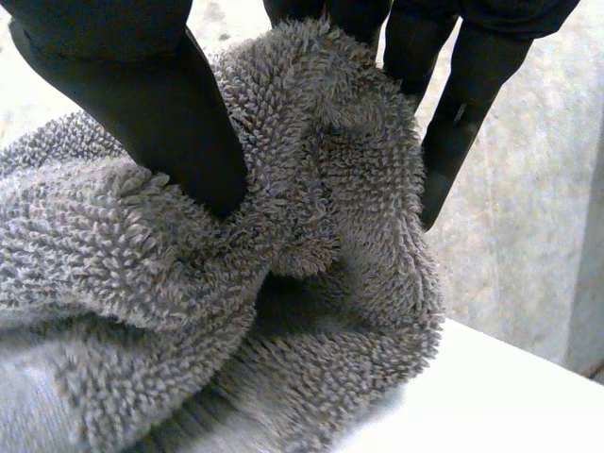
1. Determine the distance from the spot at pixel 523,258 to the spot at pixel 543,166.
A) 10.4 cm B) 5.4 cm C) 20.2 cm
C
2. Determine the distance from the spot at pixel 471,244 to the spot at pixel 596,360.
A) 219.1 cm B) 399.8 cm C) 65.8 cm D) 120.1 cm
C
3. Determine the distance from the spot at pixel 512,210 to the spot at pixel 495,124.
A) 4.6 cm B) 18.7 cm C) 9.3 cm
B
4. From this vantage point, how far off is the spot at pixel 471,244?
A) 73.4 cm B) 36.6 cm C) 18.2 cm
A
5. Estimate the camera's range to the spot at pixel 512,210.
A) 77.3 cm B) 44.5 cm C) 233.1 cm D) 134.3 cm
A
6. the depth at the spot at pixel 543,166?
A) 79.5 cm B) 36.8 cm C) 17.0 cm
A
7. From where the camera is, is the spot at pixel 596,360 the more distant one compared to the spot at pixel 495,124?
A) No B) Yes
B
